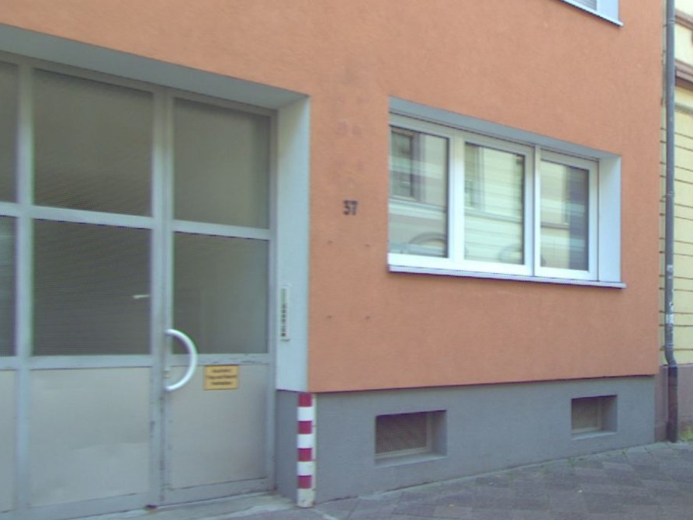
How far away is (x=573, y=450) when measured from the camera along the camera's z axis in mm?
7586

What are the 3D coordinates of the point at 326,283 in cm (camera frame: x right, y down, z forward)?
(-14, 18, 606)

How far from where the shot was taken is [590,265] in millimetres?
8390

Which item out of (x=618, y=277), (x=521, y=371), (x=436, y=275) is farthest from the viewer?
(x=618, y=277)

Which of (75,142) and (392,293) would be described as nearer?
(392,293)

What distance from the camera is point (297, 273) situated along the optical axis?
20.1ft

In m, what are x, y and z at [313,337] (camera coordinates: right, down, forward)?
(-0.24, 0.57, 5.98)

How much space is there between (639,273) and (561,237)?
102 cm

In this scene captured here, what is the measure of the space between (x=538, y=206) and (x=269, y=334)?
3242 mm

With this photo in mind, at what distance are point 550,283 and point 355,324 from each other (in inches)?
93.4

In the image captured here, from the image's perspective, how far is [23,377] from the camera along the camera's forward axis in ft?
17.3

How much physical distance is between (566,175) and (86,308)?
17.1 ft

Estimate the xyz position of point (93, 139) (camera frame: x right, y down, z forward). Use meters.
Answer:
(-2.76, -1.27, 9.10)

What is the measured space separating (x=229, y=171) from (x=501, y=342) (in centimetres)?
295

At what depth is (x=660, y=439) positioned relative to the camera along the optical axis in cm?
840

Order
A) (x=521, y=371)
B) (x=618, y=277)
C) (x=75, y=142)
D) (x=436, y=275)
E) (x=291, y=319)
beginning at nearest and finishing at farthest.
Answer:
(x=291, y=319), (x=436, y=275), (x=521, y=371), (x=618, y=277), (x=75, y=142)

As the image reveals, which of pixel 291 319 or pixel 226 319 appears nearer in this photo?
pixel 291 319

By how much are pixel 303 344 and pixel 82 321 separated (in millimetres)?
1566

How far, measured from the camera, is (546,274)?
24.7 feet

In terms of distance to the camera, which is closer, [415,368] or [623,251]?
[415,368]

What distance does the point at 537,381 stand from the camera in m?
7.37

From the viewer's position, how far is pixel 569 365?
761cm

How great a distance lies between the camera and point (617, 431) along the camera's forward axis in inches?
316
